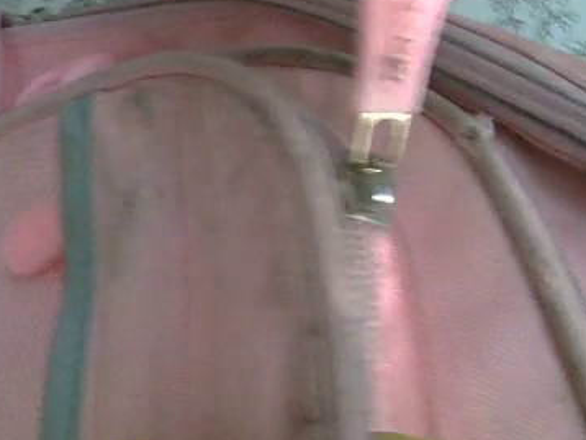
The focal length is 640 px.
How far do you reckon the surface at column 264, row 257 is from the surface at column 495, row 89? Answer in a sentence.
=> The surface at column 495, row 89 lies at a distance from the surface at column 264, row 257 of about 7 centimetres.
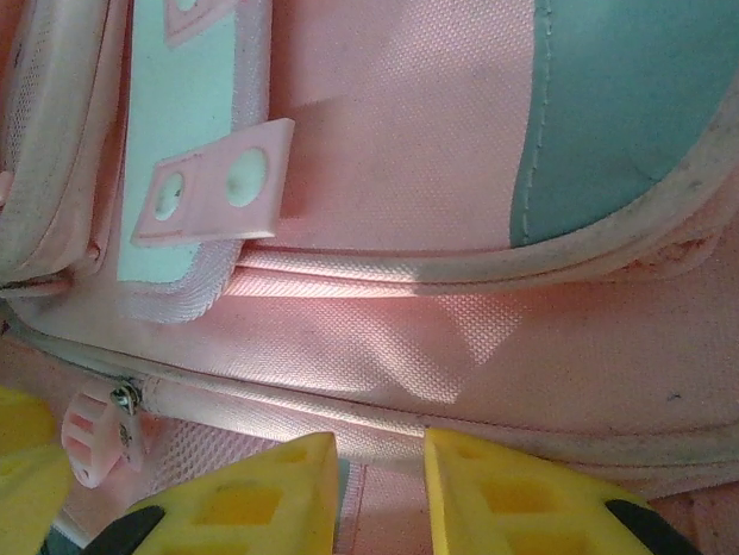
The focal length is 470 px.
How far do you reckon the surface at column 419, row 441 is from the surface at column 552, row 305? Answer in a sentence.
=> The surface at column 552, row 305 lies at a distance from the surface at column 419, row 441 of about 4 centimetres.
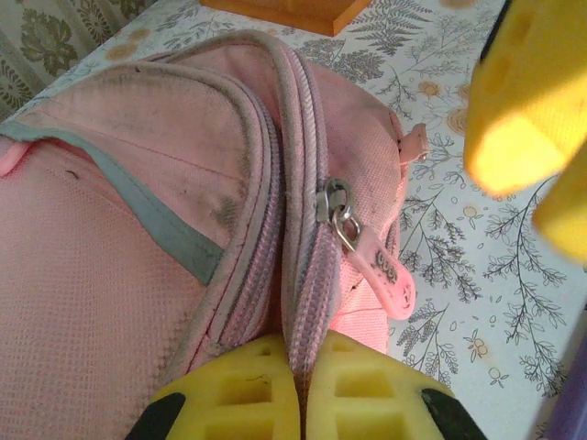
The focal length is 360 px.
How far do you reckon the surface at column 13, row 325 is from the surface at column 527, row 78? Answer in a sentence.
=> The surface at column 527, row 78 lies at a distance from the surface at column 13, row 325 of about 17 centimetres.
